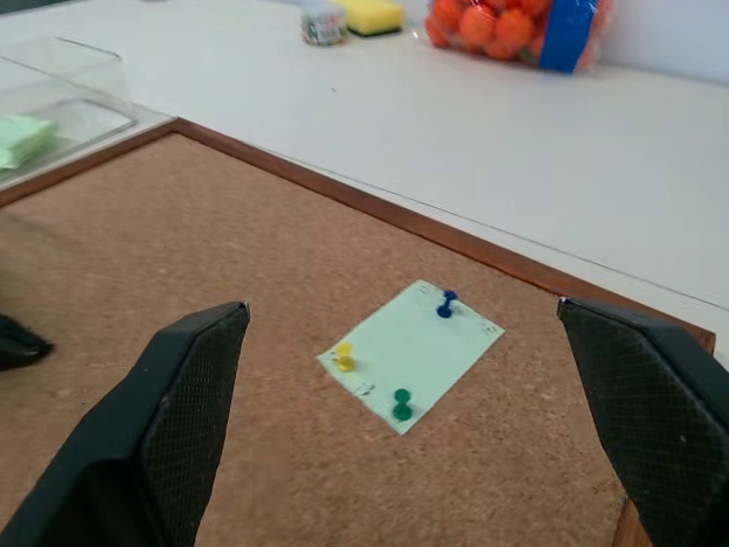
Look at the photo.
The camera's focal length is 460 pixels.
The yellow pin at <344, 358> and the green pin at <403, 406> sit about 34 millimetres from each other.
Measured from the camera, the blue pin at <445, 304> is 220 millimetres away.
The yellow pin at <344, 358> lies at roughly 199 millimetres from the camera.
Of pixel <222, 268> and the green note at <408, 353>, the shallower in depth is the green note at <408, 353>.
